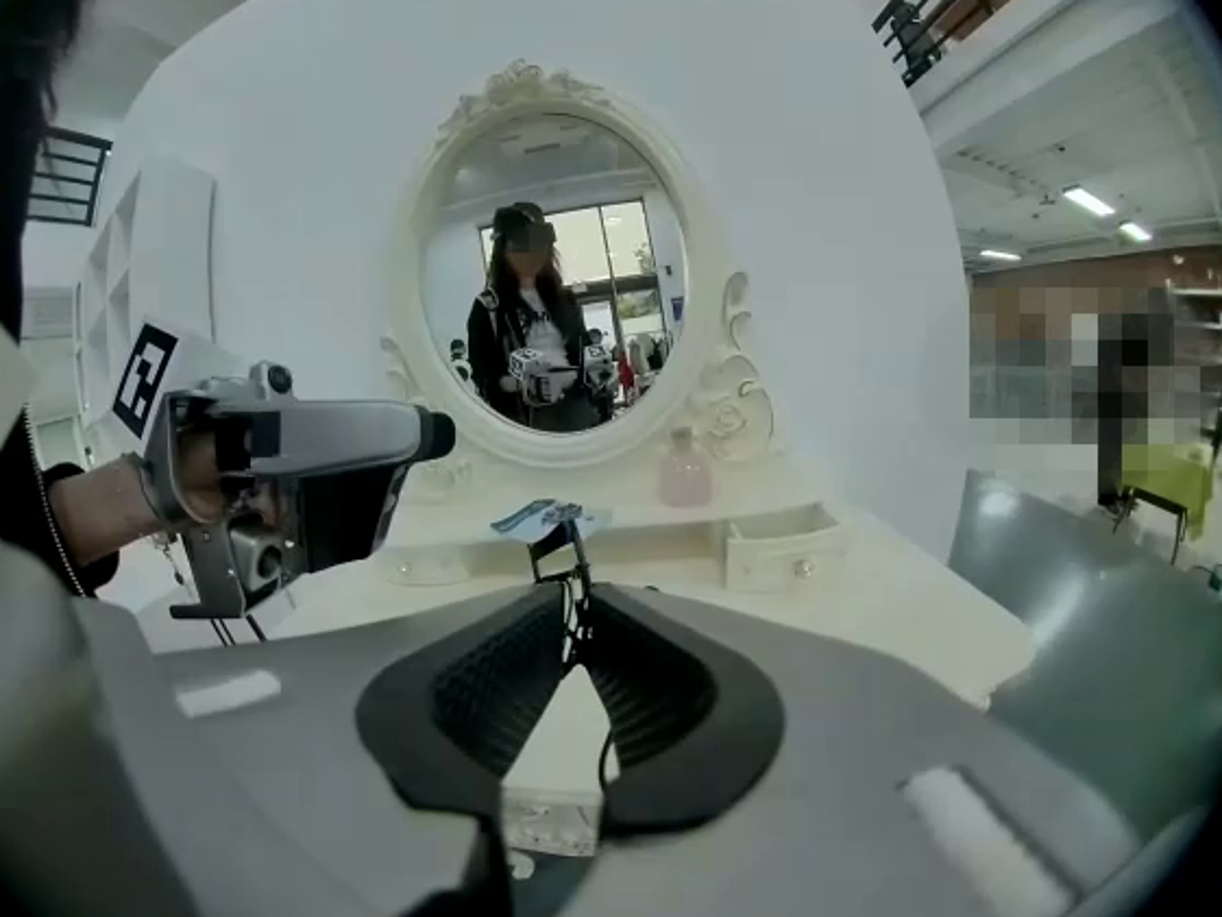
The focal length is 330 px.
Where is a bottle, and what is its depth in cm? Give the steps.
Position in the image: (687, 475)
Opposite edges: (686, 428), (686, 506)
Apparent span = 506 - 428 = 78 px
Physical span ~ 10.8 cm
Depth = focal length * physical span / apparent span = 330 * 10.8 / 78 = 45.7 cm
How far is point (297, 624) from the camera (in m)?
0.371
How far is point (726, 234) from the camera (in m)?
0.447
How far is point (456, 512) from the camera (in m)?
0.528
